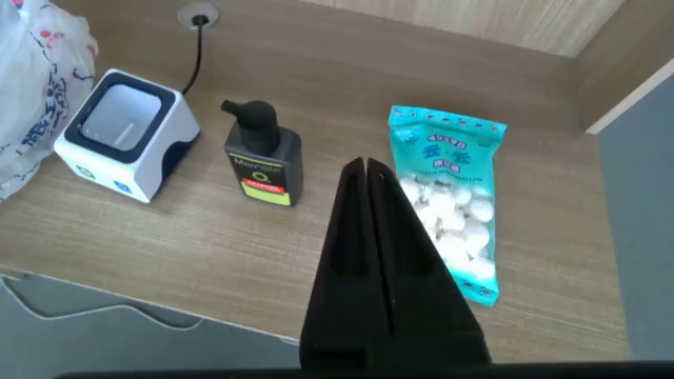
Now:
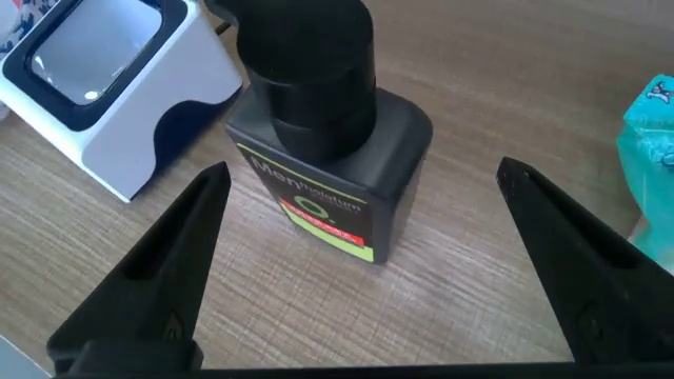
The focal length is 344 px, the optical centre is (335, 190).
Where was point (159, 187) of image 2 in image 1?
[162, 193]
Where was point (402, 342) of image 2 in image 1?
[309, 238]
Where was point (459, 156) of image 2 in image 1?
[323, 151]
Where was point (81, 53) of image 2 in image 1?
[114, 123]
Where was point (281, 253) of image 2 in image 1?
[243, 212]
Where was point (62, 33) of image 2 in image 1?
[97, 113]
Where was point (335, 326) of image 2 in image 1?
[277, 239]
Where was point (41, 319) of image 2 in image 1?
[112, 274]
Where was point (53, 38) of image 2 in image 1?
[93, 116]
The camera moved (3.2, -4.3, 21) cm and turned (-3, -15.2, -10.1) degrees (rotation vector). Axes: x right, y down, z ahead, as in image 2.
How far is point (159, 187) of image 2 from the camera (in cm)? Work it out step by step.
In image 1: (162, 193)
Lens distortion: small
Without the rotation = (162, 193) rotated by (3, 15.2, 10.1) degrees = (268, 155)
Shift in x = 268 - 159 = 109 px
Pixels from centre = 268 - 335 = -67 px
Depth = (focal length * move right - pixels from centre * move ahead) / shift = (344 * 3.2 - (-67) * 21) / 109 = (1100.8 - (-1407)) / 109 = 2507.8 / 109 = 23.0 cm
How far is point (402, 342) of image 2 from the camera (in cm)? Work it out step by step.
In image 1: (309, 238)
Lens distortion: small
Without the rotation = (309, 238) rotated by (3, 15.2, 10.1) degrees = (394, 223)
Shift in y = 223 - 342 = -119 px
Pixels from centre = 223 - 190 = 33 px
Depth = (focal length * move down - pixels from centre * move ahead) / shift = (344 * (-4.3) - 33 * 21) / (-119) = (-1479.2 - 693) / (-119) = -2172.2 / (-119) = 18.3 cm
